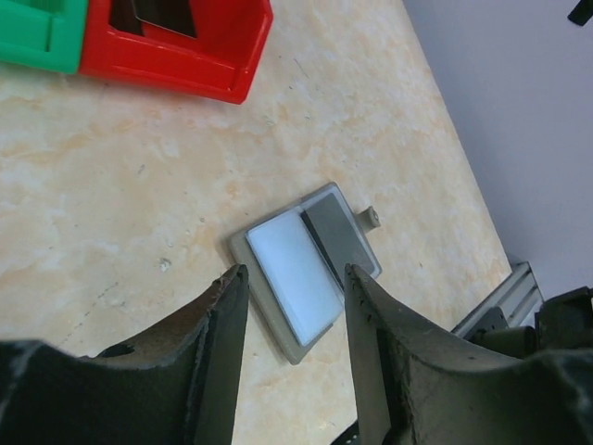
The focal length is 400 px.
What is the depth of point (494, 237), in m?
0.66
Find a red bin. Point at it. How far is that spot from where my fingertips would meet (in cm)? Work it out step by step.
Where the fingertips would meet: at (295, 274), depth ≈ 14.9 cm
Red bin: at (181, 53), depth ≈ 25.7 cm
Forward = object depth − fingertip depth = 25.7 − 14.9 = 10.8 cm
Right of the fingertips ≈ -7.4 cm
Down from the fingertips ≈ -12.9 cm
Total distance = √(forward² + right² + down²) = √(10.8² + (-7.4)² + (-12.9)²) = 18.4 cm
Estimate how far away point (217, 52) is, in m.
0.31
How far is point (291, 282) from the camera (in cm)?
30.1
